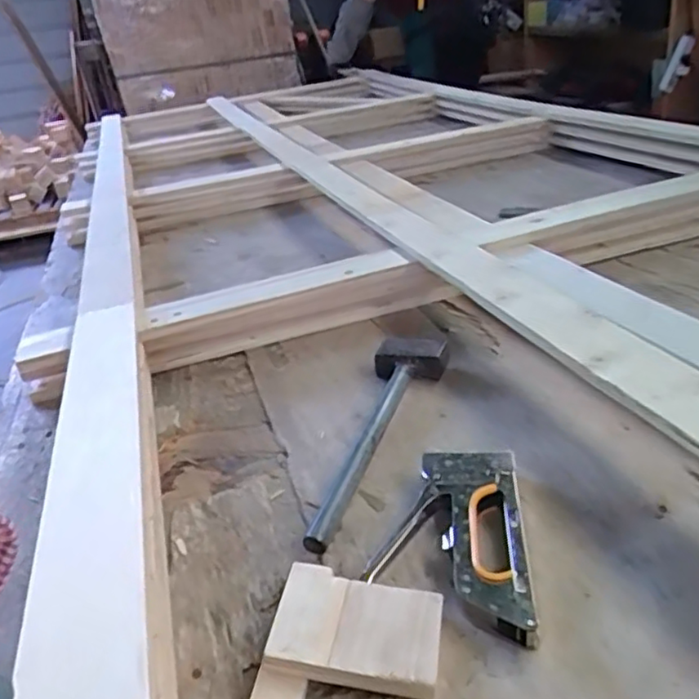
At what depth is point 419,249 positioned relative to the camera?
0.877 m

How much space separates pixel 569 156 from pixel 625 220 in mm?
811

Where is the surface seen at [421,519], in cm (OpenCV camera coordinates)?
(6.1, 14.3, 53.5)

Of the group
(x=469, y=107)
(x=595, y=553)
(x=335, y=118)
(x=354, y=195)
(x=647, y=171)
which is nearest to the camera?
(x=595, y=553)

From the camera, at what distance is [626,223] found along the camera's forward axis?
995mm

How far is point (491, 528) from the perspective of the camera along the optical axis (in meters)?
0.518

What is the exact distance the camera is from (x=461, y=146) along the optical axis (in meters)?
1.673

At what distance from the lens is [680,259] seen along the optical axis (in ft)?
3.308

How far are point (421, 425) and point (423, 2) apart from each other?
7.557 feet

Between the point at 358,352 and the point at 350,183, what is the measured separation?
0.511m

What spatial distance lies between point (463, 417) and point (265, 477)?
213 millimetres

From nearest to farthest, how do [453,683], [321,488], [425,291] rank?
1. [453,683]
2. [321,488]
3. [425,291]

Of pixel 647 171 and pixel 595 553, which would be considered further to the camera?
pixel 647 171

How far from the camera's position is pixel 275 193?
5.063 feet

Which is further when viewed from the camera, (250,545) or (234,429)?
(234,429)

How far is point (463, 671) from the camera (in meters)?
0.411

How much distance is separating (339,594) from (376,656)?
51 mm

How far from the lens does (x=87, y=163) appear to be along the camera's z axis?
6.276ft

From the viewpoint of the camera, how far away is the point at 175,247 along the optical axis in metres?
1.301

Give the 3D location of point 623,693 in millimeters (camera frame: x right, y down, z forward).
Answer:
(166, 209, 386)

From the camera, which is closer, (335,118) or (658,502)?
(658,502)

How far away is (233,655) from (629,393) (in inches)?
14.31

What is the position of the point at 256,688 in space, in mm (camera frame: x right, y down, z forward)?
(-58, 212, 398)
